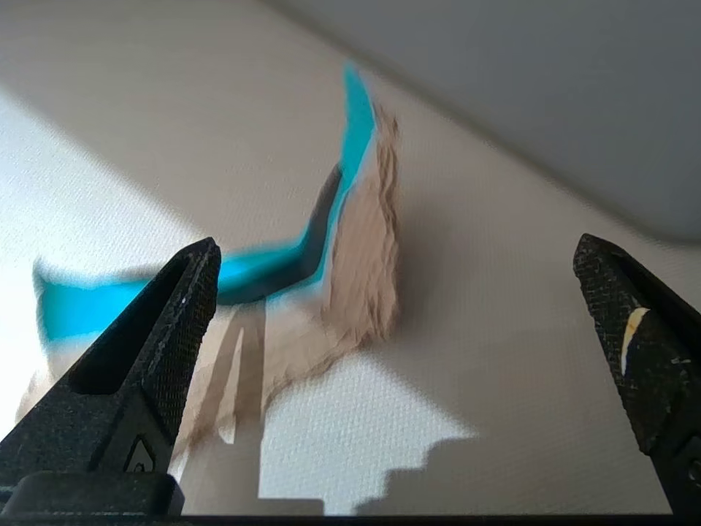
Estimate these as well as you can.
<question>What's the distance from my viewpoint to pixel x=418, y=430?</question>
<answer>4.7 inches.</answer>
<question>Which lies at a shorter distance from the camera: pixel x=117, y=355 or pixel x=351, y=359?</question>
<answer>Pixel x=117, y=355.</answer>
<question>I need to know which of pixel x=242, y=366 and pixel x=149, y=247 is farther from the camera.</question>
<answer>Pixel x=149, y=247.</answer>
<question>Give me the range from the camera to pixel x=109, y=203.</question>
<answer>6.6 inches.</answer>
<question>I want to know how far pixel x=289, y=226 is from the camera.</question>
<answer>6.3 inches.</answer>
